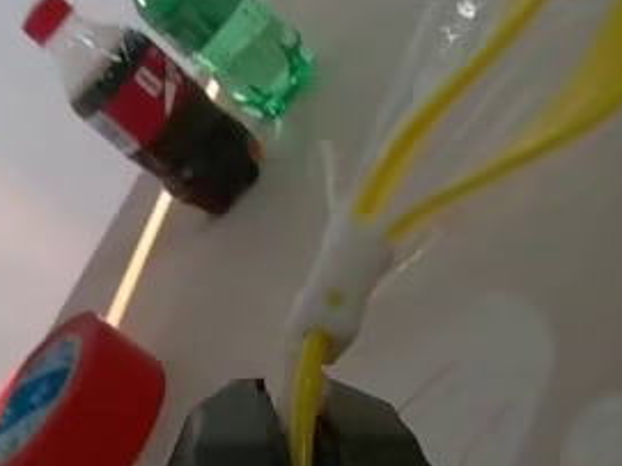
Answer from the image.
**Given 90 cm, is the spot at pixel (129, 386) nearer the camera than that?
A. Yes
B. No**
A. Yes

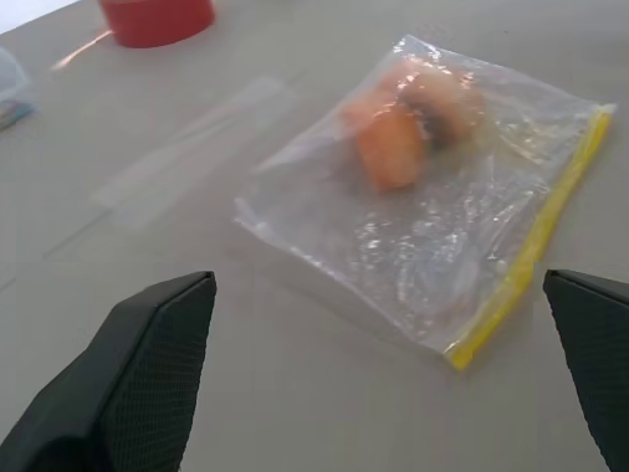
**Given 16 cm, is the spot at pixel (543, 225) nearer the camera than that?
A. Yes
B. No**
B. No

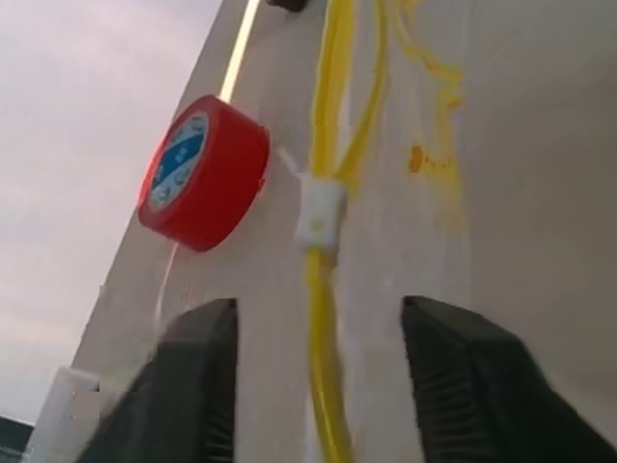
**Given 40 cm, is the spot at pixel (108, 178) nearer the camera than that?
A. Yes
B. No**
B. No

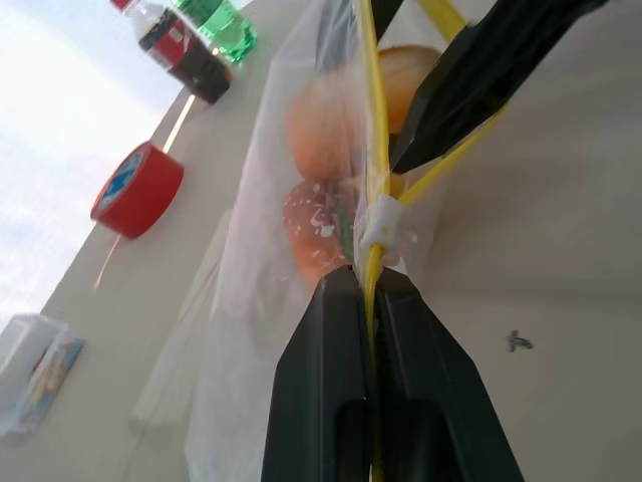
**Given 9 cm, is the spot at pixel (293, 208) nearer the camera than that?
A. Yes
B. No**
B. No

